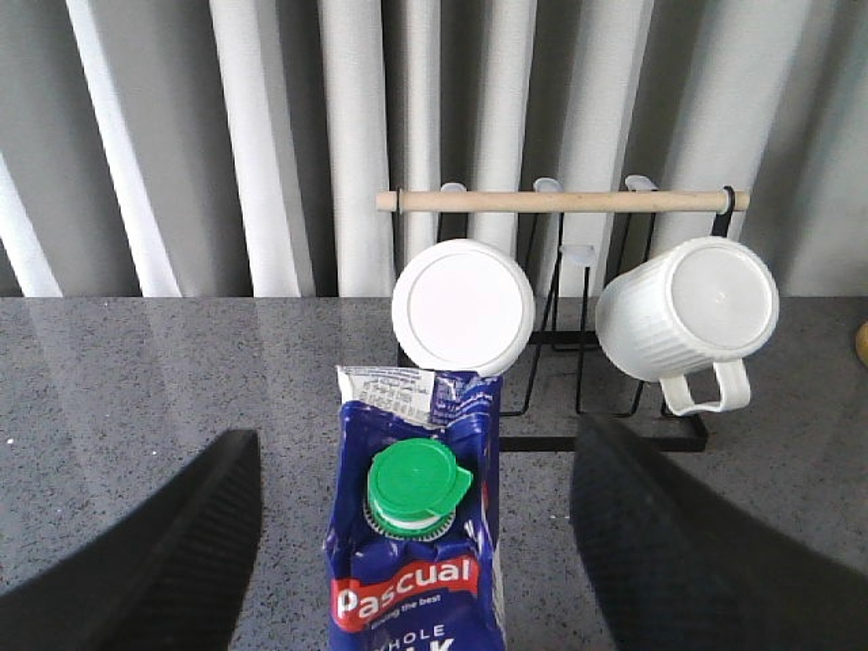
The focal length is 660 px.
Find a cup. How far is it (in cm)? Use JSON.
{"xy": [697, 308], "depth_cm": 39.1}
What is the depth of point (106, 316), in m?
0.622
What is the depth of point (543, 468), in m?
0.475
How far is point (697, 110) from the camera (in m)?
0.561
